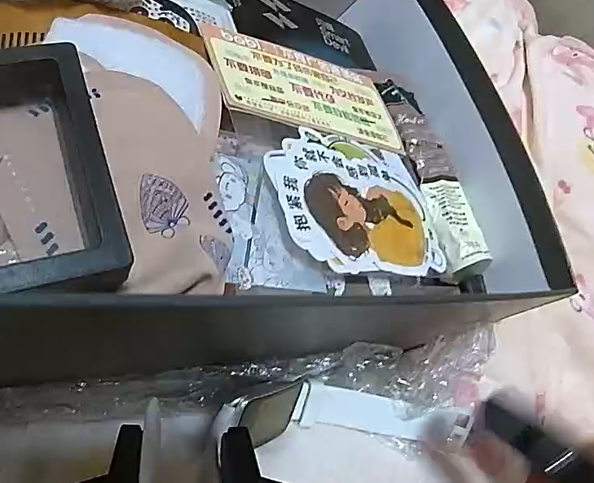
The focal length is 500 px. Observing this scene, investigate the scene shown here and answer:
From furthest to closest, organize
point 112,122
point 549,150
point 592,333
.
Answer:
1. point 549,150
2. point 592,333
3. point 112,122

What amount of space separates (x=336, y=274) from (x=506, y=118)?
0.461ft

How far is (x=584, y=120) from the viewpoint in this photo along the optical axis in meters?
0.461

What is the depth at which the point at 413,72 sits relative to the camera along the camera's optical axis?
0.971 feet

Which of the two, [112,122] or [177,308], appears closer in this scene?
[177,308]

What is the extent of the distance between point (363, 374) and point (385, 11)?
240 millimetres

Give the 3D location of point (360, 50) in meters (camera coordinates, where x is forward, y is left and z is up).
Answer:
(0.312, -0.046, 0.125)

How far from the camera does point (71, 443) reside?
127 millimetres

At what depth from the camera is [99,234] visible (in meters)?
0.113

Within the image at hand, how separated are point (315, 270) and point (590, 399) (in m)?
0.281

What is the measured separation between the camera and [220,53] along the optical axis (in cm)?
20.1

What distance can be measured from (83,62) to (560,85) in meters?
0.516

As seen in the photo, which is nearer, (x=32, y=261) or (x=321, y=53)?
(x=32, y=261)

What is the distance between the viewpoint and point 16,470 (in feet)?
0.376

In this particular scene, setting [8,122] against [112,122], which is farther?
[112,122]

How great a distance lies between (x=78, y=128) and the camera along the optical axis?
4.80 inches

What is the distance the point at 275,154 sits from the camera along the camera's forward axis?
0.625ft

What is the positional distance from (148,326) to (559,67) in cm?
58.6

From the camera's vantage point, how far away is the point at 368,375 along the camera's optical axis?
0.189 m

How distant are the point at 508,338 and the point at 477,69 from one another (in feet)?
0.533

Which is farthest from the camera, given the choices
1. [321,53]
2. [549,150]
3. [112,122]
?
[549,150]

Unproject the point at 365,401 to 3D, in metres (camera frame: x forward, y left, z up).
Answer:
(0.178, -0.027, -0.058)

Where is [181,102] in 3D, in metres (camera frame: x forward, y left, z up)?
(0.162, 0.037, 0.048)
